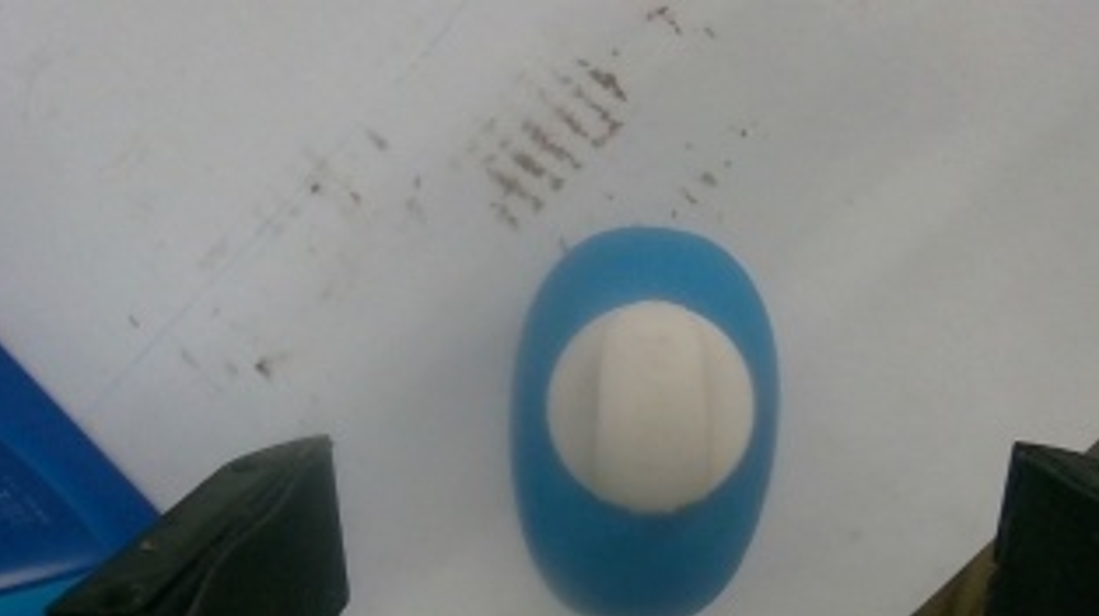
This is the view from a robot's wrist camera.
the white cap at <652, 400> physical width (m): 0.033
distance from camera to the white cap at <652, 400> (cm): 11.1
